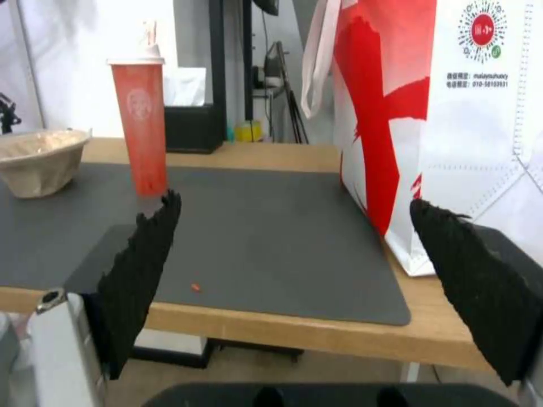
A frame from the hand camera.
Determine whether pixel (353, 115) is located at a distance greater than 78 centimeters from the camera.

no

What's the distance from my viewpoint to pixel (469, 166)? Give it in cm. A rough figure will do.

Somewhere near 26 centimeters.

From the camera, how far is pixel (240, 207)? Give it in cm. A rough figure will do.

The camera is 46 centimeters from pixel (240, 207).

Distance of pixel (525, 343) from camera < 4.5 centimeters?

no

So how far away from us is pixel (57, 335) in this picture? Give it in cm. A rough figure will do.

Looks like 6 centimeters.

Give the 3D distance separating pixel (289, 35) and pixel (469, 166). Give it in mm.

It comes to 2731 millimeters.

